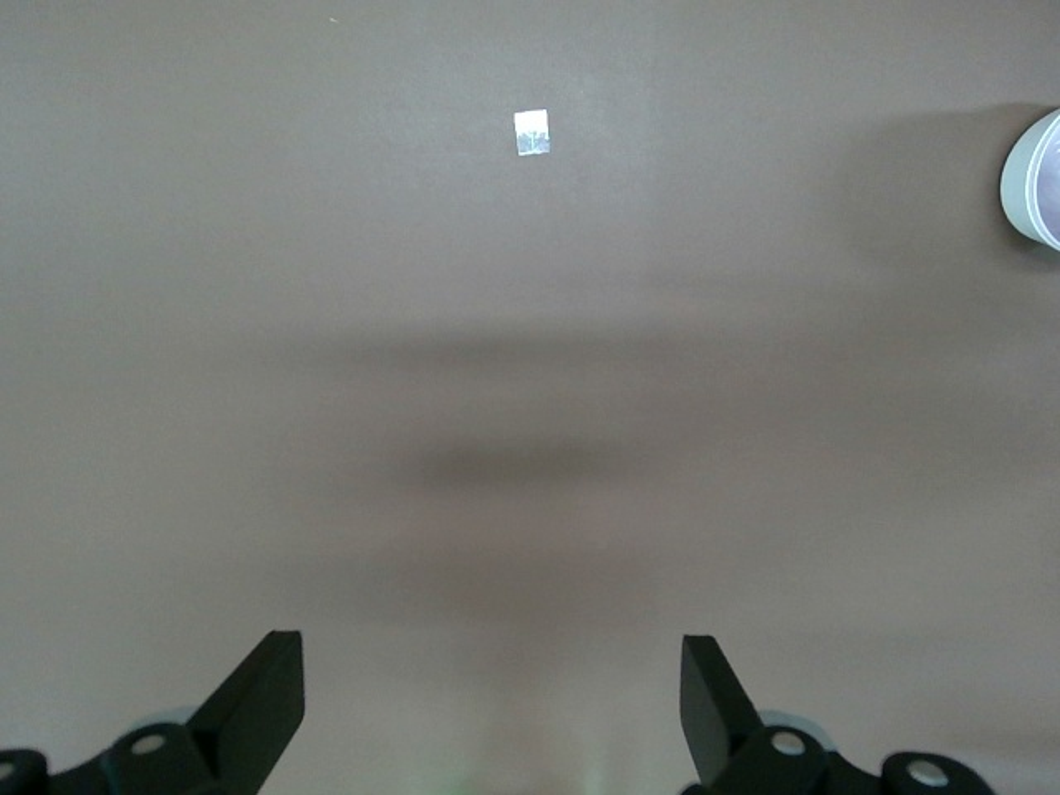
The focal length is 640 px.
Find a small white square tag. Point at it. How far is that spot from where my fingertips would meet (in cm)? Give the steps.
Where the fingertips would meet: at (494, 647), depth: about 16.4 cm
Small white square tag: at (530, 131), depth: about 47.8 cm
Forward = object depth - fingertip depth = 47.8 - 16.4 = 31.4 cm
Right of the fingertips: about 0.7 cm
Down from the fingertips: about -26.6 cm
Straight-line distance = sqrt(forward^2 + right^2 + down^2) = sqrt(31.4^2 + 0.7^2 + (-26.6)^2) = 41.2 cm
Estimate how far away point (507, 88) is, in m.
0.470
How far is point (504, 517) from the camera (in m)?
0.571
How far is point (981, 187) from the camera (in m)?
0.496
